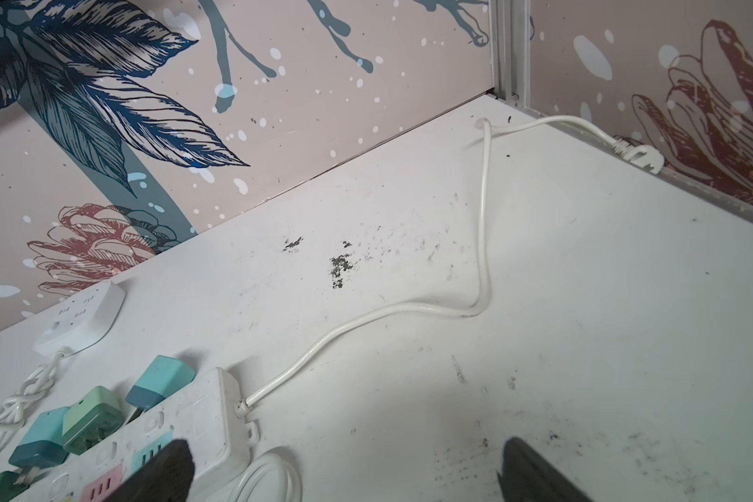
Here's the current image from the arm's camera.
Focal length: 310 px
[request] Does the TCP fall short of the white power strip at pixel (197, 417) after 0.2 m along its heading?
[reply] No
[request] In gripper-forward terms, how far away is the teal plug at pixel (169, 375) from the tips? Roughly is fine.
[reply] 16 cm
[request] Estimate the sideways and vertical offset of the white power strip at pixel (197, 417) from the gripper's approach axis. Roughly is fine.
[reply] Left 11 cm, down 11 cm
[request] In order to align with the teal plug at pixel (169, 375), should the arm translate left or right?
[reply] Left
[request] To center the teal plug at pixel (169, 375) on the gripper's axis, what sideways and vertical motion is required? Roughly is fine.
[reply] Left 16 cm, down 12 cm
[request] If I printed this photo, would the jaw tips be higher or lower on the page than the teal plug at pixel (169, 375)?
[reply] Lower
